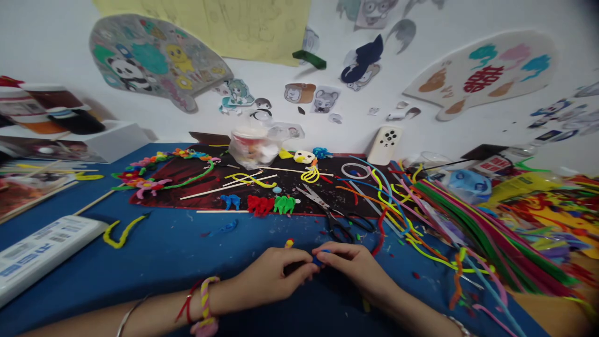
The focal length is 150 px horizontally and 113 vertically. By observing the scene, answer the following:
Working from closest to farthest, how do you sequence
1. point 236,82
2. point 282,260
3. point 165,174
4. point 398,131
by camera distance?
1. point 282,260
2. point 165,174
3. point 236,82
4. point 398,131

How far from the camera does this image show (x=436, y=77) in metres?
0.404

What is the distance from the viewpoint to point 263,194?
0.353 m

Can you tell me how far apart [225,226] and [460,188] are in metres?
0.674

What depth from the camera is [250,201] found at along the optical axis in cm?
31.8

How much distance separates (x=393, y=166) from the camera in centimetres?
56.5

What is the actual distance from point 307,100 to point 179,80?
1.102ft

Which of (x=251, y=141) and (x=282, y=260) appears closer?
(x=282, y=260)

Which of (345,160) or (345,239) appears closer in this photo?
(345,239)

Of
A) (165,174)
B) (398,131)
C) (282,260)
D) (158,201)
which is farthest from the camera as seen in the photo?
(398,131)

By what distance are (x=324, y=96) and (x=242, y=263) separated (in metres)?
0.538

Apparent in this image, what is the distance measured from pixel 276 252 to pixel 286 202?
138mm

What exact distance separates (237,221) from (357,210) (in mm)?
274

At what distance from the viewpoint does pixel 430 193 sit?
42.3cm

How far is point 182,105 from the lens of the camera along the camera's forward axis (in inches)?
16.32

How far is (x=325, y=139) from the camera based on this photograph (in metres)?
0.546

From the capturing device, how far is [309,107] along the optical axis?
0.450m

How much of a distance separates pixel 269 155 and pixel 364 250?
1.090 feet

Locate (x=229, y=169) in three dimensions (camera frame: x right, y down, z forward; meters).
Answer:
(-0.197, 0.005, 0.401)

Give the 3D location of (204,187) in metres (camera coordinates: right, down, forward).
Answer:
(-0.229, 0.062, 0.335)

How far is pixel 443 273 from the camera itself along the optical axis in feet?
0.936

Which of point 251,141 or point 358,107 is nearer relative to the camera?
point 251,141

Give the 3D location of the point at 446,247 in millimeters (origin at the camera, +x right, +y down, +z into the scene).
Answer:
(312, 225, 335)
